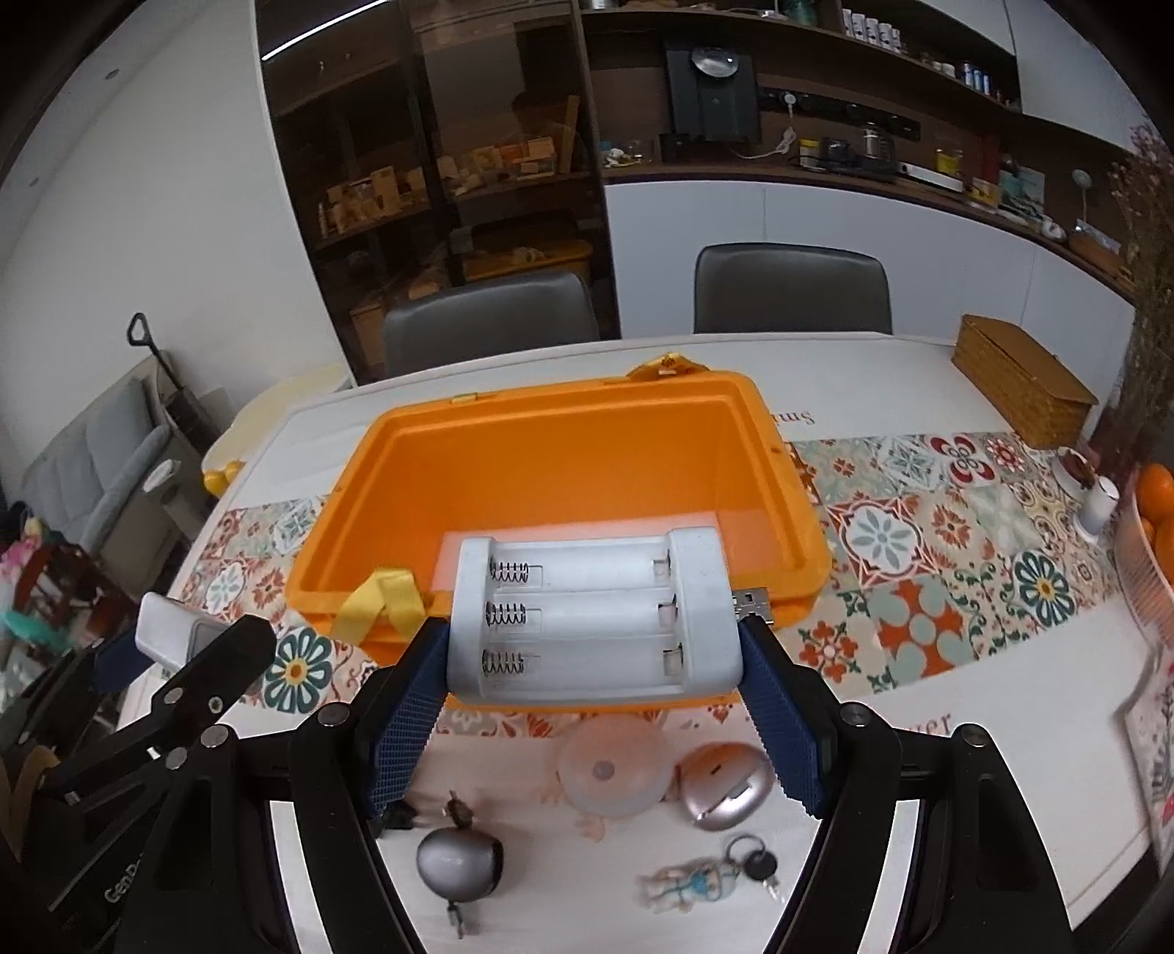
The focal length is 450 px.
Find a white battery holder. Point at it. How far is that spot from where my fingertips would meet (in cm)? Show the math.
Where the fingertips would meet: pixel (597, 630), depth ≈ 12.9 cm
White battery holder: pixel (617, 621), depth ≈ 11.7 cm
Forward = object depth − fingertip depth = 11.7 − 12.9 = -1.2 cm
Right of the fingertips ≈ 0.5 cm
Down from the fingertips ≈ -0.6 cm
Distance = √(forward² + right² + down²) = √((-1.2)² + 0.5² + (-0.6)²) = 1.4 cm
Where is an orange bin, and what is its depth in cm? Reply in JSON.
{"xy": [679, 442], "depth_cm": 34.2}
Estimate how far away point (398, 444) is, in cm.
33.7
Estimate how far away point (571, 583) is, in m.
0.124
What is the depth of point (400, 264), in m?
1.260
